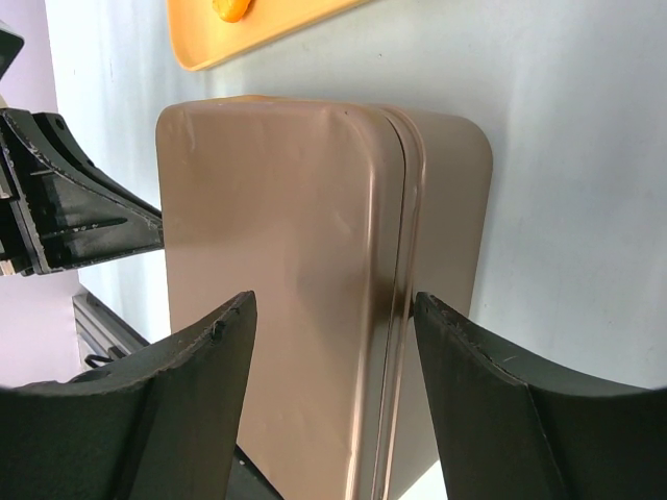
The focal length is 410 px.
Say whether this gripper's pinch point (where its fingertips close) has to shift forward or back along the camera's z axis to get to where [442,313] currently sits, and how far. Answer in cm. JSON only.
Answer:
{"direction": "back", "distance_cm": 3.2}

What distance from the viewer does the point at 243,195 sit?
18.1 cm

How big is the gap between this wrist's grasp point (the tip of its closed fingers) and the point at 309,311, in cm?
1.4

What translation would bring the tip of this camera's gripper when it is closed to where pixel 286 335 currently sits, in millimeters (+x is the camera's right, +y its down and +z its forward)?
(-21, 18, 23)

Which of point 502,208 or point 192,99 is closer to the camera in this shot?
point 502,208

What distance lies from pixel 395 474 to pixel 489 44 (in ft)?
0.587

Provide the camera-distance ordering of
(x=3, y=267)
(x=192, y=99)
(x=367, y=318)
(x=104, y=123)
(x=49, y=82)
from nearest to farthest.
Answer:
(x=367, y=318)
(x=3, y=267)
(x=192, y=99)
(x=104, y=123)
(x=49, y=82)

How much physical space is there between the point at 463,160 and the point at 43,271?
10.14 inches

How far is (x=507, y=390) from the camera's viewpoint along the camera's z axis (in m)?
0.068

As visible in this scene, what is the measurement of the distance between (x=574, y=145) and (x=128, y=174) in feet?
1.464

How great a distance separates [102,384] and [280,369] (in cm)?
11.8

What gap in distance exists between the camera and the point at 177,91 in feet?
1.136

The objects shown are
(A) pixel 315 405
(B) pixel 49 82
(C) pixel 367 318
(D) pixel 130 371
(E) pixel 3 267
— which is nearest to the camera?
(D) pixel 130 371

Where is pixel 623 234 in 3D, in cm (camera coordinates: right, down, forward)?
(9.8, -0.6, 13.9)

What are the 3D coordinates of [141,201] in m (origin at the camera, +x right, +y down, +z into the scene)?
(-0.138, -0.036, 0.284)

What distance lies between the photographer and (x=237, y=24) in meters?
0.266

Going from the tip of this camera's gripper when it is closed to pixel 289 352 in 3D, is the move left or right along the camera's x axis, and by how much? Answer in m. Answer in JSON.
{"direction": "left", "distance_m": 0.019}

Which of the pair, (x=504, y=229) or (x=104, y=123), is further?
(x=104, y=123)

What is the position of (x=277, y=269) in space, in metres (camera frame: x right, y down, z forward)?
(-0.025, 0.007, 0.170)

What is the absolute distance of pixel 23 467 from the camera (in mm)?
46

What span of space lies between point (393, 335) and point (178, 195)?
0.507 feet

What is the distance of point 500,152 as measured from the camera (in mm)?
164

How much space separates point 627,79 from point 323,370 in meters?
0.145

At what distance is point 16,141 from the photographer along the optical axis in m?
0.236

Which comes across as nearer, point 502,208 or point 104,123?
point 502,208

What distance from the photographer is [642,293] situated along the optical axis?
0.452 ft

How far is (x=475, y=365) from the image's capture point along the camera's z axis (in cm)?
8.4
